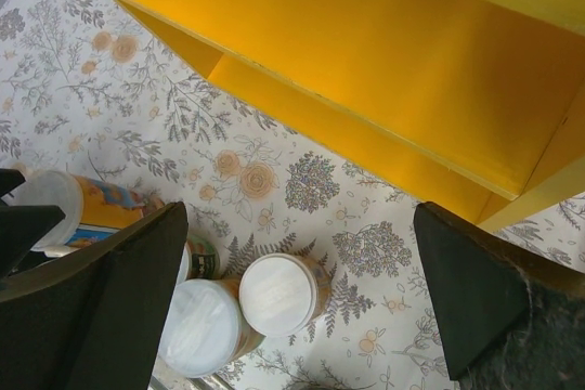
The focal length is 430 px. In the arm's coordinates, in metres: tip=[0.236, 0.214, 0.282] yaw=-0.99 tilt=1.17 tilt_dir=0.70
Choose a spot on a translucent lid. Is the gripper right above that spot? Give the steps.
Translucent lid: at (202, 330)
Where the gripper would land: (379, 250)
Gap right in the image ~ -0.135 m
Gap up in the image ~ -0.067 m
Image right, in the arm's axes = (cos(yaw), sin(yaw)) = (cos(-0.99), sin(-0.99)) = (0.549, -0.836)
Image up, in the arm's axes = (-sin(yaw), cos(yaw)) = (0.836, 0.549)
Move = gap right * image right + gap up * image up = -0.135 * (0.549, -0.836) + (-0.067) * (0.836, 0.549) = (-0.130, 0.076) m
Goal = tip + move = (0.236, 0.214) + (-0.130, 0.076) = (0.106, 0.290) m
Length of the move = sqrt((-0.130)**2 + 0.076**2) = 0.151 m
Lined up (within 0.02 m)? 0.151 >= 0.02, so no
